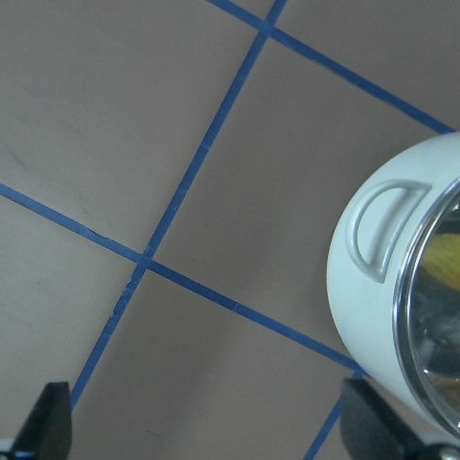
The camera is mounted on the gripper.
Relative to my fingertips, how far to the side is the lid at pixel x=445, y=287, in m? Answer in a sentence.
The arm's lateral step to align the jaws with the lid at pixel x=445, y=287 is 0.225 m to the right.
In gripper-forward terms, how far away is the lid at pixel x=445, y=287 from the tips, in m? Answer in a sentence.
The lid at pixel x=445, y=287 lies ahead of the gripper tips, along the gripper axis, by 0.217 m.
